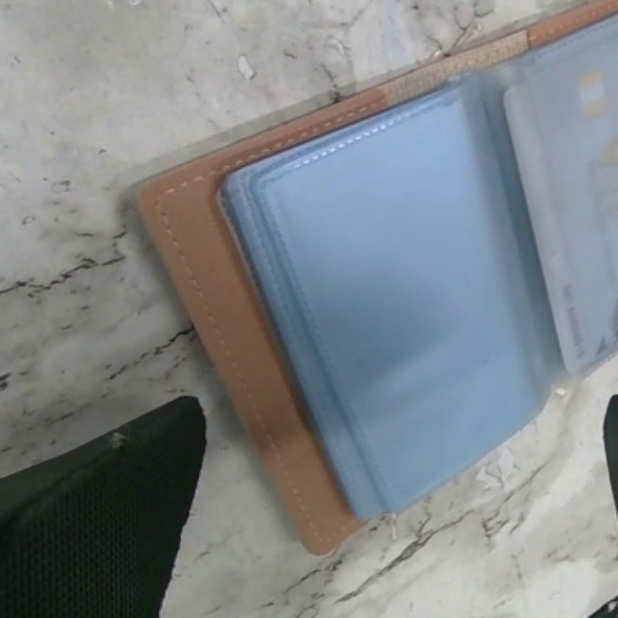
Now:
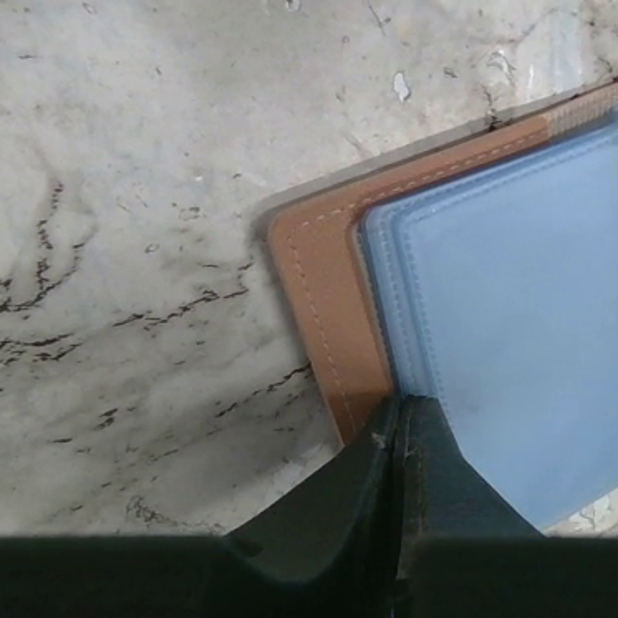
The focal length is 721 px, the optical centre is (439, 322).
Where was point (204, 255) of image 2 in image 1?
[79, 225]
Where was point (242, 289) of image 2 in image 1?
[119, 256]
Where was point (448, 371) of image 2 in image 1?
[322, 323]
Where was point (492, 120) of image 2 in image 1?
[336, 95]
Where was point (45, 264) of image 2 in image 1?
out of view
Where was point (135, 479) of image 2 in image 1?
[33, 443]
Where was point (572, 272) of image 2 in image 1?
[428, 227]
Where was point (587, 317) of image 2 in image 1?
[450, 269]
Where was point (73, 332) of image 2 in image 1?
out of view
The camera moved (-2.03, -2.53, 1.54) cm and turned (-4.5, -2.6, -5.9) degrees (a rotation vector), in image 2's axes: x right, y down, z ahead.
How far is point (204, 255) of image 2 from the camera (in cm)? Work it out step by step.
Match in image 1: (79, 225)
Lens distortion: small
Without the rotation = (79, 225) rotated by (4.5, 2.6, 5.9) degrees = (128, 135)
Parallax in y = 135 − 255 = -120 px
Pixels from centre = 135 − 322 = -187 px
Depth = (focal length × move down − pixels from centre × move ahead) / parallax = (721 × (-2.53) − (-187) × 1.54) / (-120) = (-1824.13 − (-287.98)) / (-120) = -1536.15 / (-120) = 12.8 cm
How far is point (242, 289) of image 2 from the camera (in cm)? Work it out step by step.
Match in image 1: (119, 256)
Lens distortion: small
Without the rotation = (119, 256) rotated by (4.5, 2.6, 5.9) degrees = (165, 169)
Parallax in y = 169 − 289 = -120 px
Pixels from centre = 169 − 322 = -153 px
Depth = (focal length × move down − pixels from centre × move ahead) / parallax = (721 × (-2.53) − (-153) × 1.54) / (-120) = (-1824.13 − (-235.62)) / (-120) = -1588.51 / (-120) = 13.2 cm
